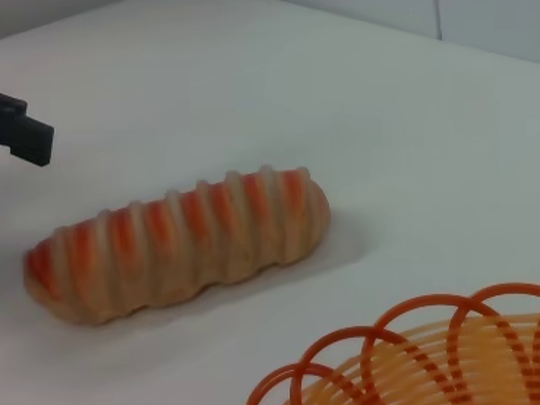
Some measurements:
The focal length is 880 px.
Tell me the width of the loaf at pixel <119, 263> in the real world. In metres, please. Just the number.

0.052

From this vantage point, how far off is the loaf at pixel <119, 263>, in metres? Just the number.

0.416

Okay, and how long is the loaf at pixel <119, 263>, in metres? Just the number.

0.150

